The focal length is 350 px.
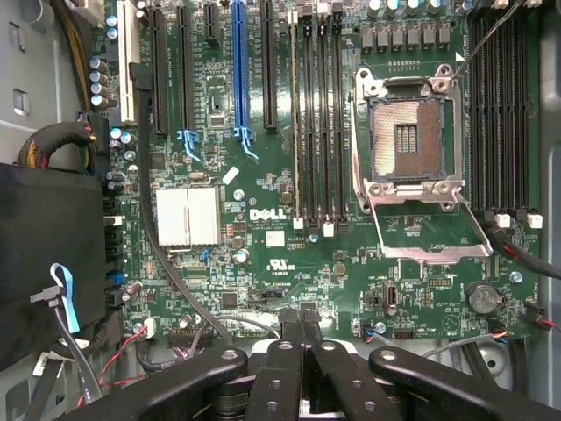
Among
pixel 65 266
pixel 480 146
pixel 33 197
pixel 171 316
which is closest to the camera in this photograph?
pixel 33 197

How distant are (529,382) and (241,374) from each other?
0.269 m

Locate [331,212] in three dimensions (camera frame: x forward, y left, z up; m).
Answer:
(0.247, -0.037, 0.002)

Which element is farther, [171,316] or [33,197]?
[171,316]

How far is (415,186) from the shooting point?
0.241 metres

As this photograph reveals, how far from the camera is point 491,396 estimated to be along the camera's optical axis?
81 mm

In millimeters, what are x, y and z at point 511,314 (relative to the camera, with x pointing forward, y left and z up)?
(245, -166, -71)

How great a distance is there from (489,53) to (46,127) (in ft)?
0.945

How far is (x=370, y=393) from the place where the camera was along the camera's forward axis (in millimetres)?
81

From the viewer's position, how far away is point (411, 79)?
0.237m

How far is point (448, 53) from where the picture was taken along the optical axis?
241mm

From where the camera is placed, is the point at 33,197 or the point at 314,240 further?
the point at 314,240

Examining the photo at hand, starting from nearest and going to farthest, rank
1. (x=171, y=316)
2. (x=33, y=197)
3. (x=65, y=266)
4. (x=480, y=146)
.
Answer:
(x=33, y=197) < (x=65, y=266) < (x=480, y=146) < (x=171, y=316)

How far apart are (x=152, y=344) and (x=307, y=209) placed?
0.160 m

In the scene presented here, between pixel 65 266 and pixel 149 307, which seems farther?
pixel 149 307

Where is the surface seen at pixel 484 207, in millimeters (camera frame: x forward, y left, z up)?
(240, -143, 5)

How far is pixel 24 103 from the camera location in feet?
0.684

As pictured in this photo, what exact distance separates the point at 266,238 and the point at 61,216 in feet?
0.431

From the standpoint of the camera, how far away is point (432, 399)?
0.089 metres

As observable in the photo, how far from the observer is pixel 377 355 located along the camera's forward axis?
0.102 meters

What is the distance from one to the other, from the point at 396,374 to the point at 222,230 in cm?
18.3

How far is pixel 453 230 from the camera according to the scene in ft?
0.806

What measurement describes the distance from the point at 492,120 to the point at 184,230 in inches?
9.09
